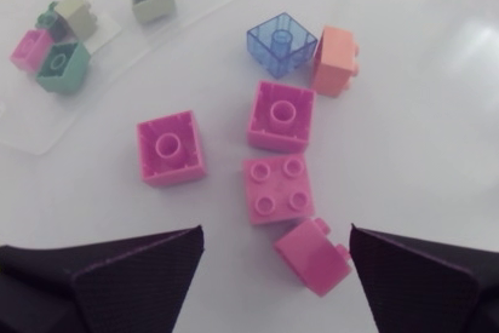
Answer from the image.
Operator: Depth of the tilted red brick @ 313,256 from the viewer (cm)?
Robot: Estimated at 11.2 cm.
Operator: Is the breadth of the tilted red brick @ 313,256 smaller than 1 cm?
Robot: No.
